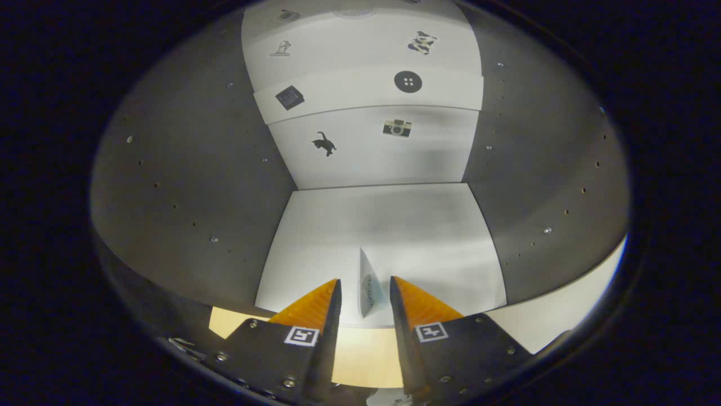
white shelf visible: Y.
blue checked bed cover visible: N.
pixel [292, 168] z distance from camera: 325 millimeters.
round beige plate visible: N.
